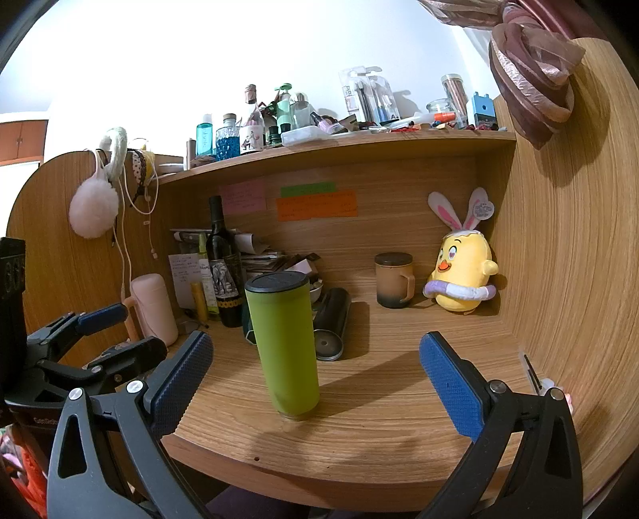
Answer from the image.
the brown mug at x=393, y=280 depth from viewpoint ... 0.518 m
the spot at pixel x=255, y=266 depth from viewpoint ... 0.562 m
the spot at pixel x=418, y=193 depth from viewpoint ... 0.541 m
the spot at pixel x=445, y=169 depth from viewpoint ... 0.505 m
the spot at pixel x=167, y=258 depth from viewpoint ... 0.549 m
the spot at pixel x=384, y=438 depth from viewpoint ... 0.219 m
